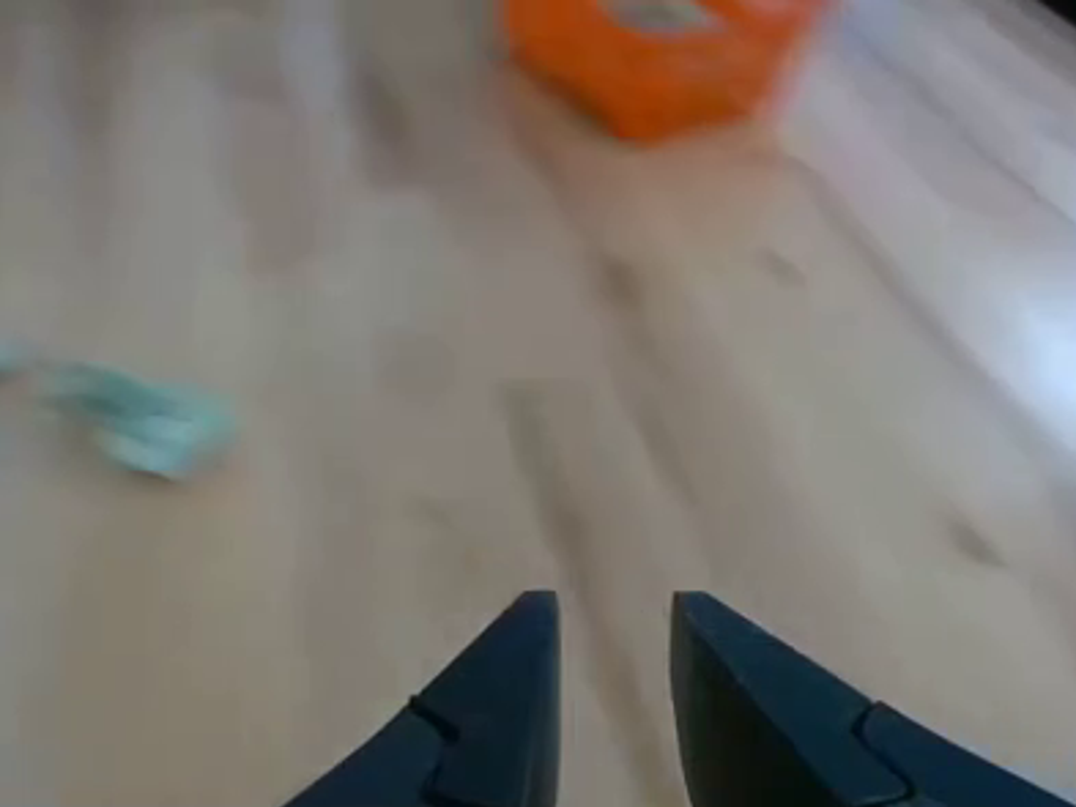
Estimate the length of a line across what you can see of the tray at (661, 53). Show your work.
Physical size ≈ 13.1 cm
Opposite edges: (527, 73), (787, 73)
Size in pixels = 787 - 527 = 260 px
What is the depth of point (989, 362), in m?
0.330
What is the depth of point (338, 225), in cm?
36.8
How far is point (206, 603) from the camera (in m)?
0.251
